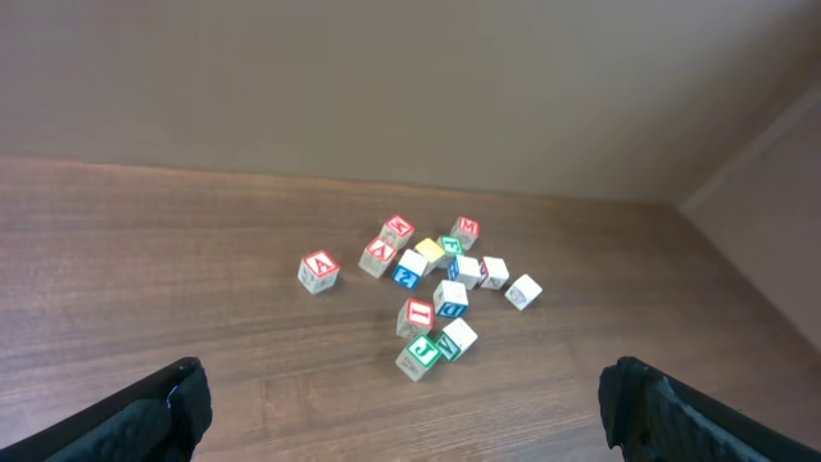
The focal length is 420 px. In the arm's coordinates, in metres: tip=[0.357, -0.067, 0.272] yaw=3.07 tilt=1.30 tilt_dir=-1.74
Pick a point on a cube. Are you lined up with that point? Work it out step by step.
Cube: pixel (317, 275)
Where the gripper would land, going straight down: below the picture
Gap right in the picture ≈ -0.011 m
Gap up in the picture ≈ 0.240 m
Picture right, in the arm's axes = (cos(yaw), sin(yaw)) = (cos(3.07), sin(3.07)) = (-0.997, 0.072)
Picture up, in the arm's axes = (-sin(yaw), cos(yaw)) = (-0.072, -0.997)
Move = gap right × picture right + gap up × picture up = -0.011 × (-0.997, 0.072) + 0.240 × (-0.072, -0.997) = (-0.006, -0.240) m
Goal = tip + move = (0.357, -0.067) + (-0.006, -0.240) = (0.351, -0.307) m
Length of the move = √((-0.006)² + (-0.240)²) = 0.240 m
Lined up (within 0.02 m)? 0.240 ≥ 0.02, so no
